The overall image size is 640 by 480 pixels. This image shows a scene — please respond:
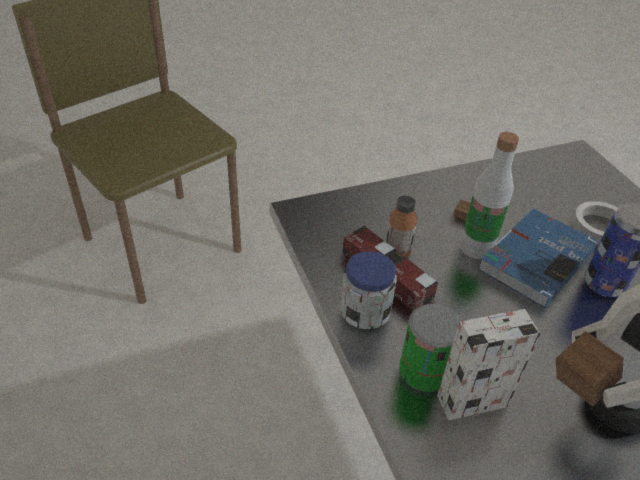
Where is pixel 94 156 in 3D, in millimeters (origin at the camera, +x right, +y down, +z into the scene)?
(-663, -245, 1849)

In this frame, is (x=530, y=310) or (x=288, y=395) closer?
(x=530, y=310)

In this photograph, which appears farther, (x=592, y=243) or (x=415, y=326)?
(x=592, y=243)

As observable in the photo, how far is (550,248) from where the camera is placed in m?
1.077

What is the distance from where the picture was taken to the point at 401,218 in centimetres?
102.4

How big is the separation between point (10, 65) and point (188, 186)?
4.500ft

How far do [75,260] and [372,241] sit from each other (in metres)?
1.460

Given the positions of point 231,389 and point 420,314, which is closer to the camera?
point 420,314

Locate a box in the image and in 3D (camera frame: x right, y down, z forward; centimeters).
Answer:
[408, 275], at (14.0, 5.6, 99.8)

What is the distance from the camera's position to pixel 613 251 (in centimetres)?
97.4

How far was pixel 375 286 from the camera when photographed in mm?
897

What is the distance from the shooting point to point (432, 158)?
2705 millimetres

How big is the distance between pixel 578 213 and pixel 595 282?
17.4 centimetres

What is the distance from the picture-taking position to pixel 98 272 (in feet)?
7.013

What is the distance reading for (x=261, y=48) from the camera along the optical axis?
338.0 cm

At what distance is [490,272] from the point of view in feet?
3.464

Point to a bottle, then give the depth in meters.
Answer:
(402, 225), 1.027 meters

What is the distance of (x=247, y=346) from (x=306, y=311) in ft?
0.761

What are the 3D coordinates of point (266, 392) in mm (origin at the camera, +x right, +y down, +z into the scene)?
(-155, 441, 1821)
